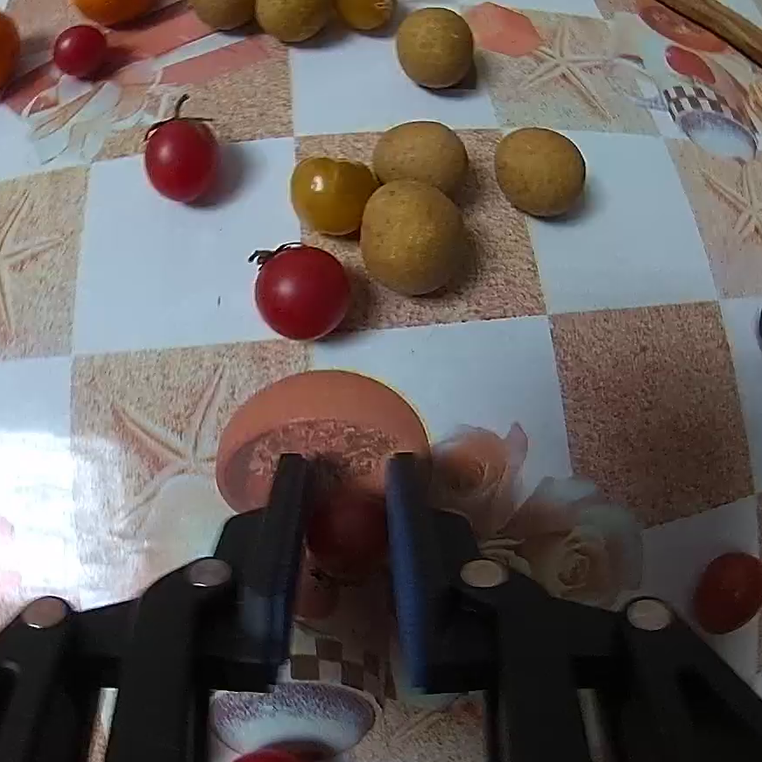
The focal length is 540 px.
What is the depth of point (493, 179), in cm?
15.5
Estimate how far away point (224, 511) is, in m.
0.12
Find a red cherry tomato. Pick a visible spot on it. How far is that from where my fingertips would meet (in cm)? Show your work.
Where the fingertips would meet: pixel (346, 470), depth ≈ 13.1 cm
Red cherry tomato: pixel (300, 283), depth ≈ 12.3 cm
Ahead = object depth - fingertip depth = 12.3 - 13.1 = -0.8 cm
Right of the fingertips ≈ -1.0 cm
Down from the fingertips ≈ -4.5 cm
Straight-line distance = sqrt(ahead^2 + right^2 + down^2) = sqrt((-0.8)^2 + (-1.0)^2 + (-4.5)^2) = 4.7 cm
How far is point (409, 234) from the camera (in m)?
0.12
